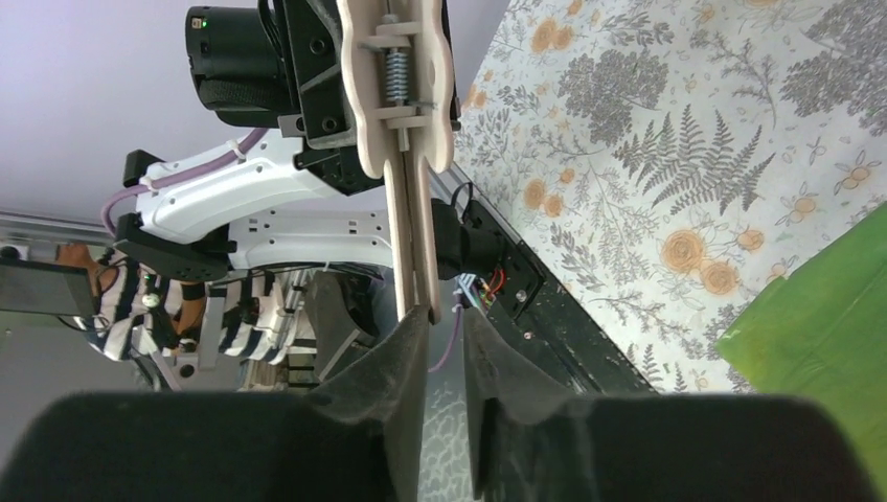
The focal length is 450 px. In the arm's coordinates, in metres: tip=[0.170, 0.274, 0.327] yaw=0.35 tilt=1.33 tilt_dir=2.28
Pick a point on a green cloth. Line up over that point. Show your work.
Green cloth: at (802, 344)
Where the gripper would land: (820, 345)
Error right in the image ≈ 0.045 m (measured parallel to the ground, though from here the point appears left of the landing spot)
Error up in the image ≈ -0.008 m
Image right, in the arm's axes = (cos(yaw), sin(yaw)) = (cos(0.35), sin(0.35)) = (0.939, 0.343)
Image up, in the arm's axes = (-sin(yaw), cos(yaw)) = (-0.343, 0.939)
Move = error right × image right + error up × image up = 0.045 × (0.939, 0.343) + (-0.008) × (-0.343, 0.939) = (0.045, 0.008) m
Goal = tip + move = (0.170, 0.274) + (0.045, 0.008) = (0.215, 0.282) m
Distance to move = √(0.045² + 0.008²) = 0.046 m
Lined up already (within 0.02 m)? 0.046 ≥ 0.02, so no
